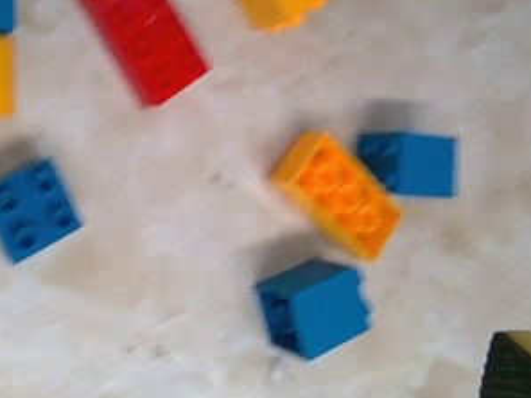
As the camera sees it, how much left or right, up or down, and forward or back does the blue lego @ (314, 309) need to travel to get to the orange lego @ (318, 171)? 0.5 cm right, 6.0 cm up, 1.9 cm forward
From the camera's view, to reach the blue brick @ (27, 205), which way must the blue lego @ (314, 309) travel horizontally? left
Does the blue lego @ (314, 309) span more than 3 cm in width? yes
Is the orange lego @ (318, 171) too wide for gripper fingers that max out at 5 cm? no
